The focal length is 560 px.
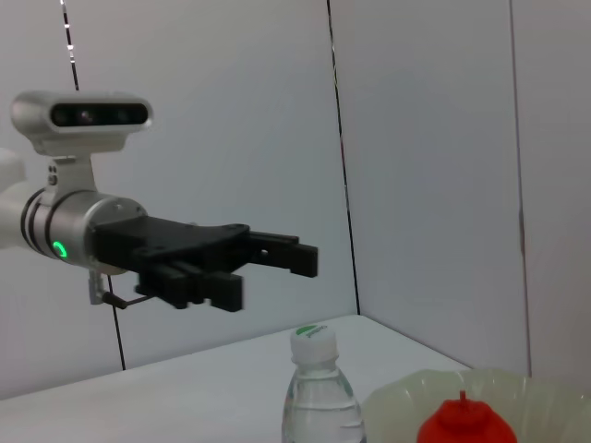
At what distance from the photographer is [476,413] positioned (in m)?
0.47

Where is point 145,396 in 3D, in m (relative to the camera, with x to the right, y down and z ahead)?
(-0.208, 0.230, 0.748)

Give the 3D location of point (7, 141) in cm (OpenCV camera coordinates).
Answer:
(-39.5, -10.9, 75.9)

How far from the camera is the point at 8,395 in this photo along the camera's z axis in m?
0.80

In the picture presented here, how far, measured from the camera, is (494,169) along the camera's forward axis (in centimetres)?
62.6

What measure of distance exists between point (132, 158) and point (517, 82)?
0.54 m

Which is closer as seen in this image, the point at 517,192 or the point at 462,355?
the point at 517,192

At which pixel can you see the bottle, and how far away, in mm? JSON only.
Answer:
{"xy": [319, 398], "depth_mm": 381}

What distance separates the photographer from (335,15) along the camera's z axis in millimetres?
906

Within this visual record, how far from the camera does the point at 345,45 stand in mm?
890

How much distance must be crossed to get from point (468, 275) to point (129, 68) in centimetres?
55.4

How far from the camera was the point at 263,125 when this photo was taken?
35.38 inches

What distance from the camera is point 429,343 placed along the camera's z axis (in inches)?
31.73

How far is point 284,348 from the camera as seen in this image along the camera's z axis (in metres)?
0.86

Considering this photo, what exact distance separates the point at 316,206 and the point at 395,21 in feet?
1.07

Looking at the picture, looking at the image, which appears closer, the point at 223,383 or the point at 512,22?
the point at 512,22

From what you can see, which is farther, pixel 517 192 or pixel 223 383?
pixel 223 383

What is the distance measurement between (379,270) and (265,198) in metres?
0.22
